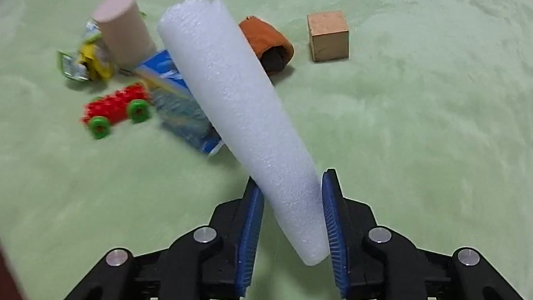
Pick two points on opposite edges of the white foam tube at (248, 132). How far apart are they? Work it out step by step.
Real span: about 2.5 cm
Opposite edges: (227, 145), (284, 111)
Span in the image = sqrt((284 - 227)^2 + (145 - 111)^2) = 66 px
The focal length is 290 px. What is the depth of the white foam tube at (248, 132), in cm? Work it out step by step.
Distance from the camera = focal length * real span / span in the image = 290 * 2.5 / 66 = 11.0 cm
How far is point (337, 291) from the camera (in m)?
0.135
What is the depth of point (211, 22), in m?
0.104
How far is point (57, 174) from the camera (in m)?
0.182
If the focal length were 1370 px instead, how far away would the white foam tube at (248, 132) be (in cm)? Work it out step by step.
Distance from the camera = focal length * real span / span in the image = 1370 * 2.5 / 66 = 51.9 cm
